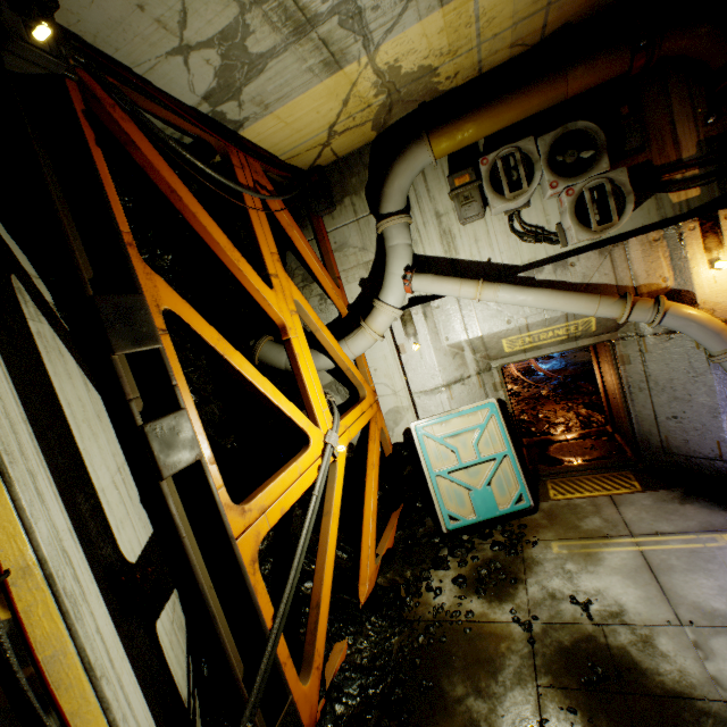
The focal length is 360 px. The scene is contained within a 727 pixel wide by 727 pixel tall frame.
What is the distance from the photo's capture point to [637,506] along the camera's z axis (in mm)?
5750

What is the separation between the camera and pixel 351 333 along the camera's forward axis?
22.3ft

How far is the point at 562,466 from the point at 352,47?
303 inches

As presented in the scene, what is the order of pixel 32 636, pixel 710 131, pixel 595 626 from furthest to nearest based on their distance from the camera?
pixel 710 131 > pixel 595 626 > pixel 32 636

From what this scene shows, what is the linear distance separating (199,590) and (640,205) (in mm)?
7524

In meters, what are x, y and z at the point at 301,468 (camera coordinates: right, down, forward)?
(-0.79, 1.34, 4.64)

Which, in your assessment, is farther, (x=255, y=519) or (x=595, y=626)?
(x=595, y=626)

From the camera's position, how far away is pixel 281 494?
4.20m

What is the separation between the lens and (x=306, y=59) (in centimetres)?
426

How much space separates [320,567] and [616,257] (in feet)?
20.4

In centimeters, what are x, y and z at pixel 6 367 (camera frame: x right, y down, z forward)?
(-239, 3, 243)

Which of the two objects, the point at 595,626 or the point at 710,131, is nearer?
the point at 595,626

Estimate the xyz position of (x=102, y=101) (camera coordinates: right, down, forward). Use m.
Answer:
(-2.35, -2.36, 3.28)

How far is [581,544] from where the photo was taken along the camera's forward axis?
5332mm

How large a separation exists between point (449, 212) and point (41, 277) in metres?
5.87

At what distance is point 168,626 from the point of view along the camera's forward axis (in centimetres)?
376

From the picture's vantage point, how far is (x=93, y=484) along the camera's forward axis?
10.4 feet

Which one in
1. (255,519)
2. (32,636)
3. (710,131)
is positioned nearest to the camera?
(32,636)

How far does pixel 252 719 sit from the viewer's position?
3025 mm

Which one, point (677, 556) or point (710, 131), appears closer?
point (677, 556)

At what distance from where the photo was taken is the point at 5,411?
7.32 feet

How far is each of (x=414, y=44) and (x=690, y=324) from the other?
17.3 feet

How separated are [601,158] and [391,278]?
11.3 ft
